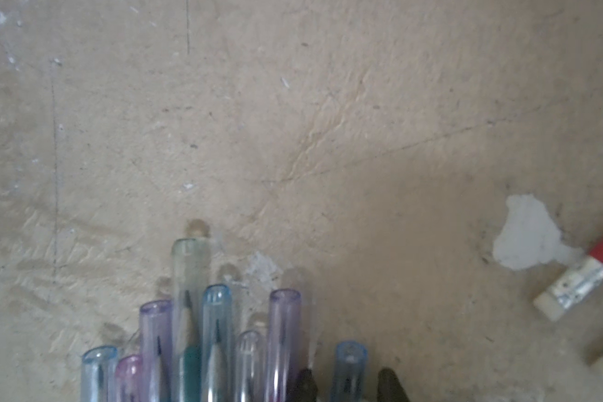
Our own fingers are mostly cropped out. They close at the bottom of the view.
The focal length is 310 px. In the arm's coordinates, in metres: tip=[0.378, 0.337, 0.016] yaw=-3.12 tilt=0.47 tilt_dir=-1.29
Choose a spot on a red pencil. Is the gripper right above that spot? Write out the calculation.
Red pencil: pixel (566, 292)
Spot straight below the gripper: (347, 386)
Offset right in the image: about 0.063 m
Offset up in the image: about 0.030 m
Image right, in the arm's axes = (cos(yaw), sin(yaw)) = (cos(-3.12), sin(-3.12)) = (-1.000, -0.022)
Image up, in the arm's axes = (-sin(yaw), cos(yaw)) = (0.022, -1.000)
Move = offset right * image right + offset up * image up = 0.063 * (-1.000, -0.022) + 0.030 * (0.022, -1.000) = (-0.062, -0.031) m
Goal = tip + move = (0.378, 0.337) + (-0.062, -0.031) = (0.316, 0.306) m
Distance to move = sqrt((-0.062)^2 + (-0.031)^2) = 0.069 m
Lined up (within 0.02 m)? 0.069 >= 0.02, so no
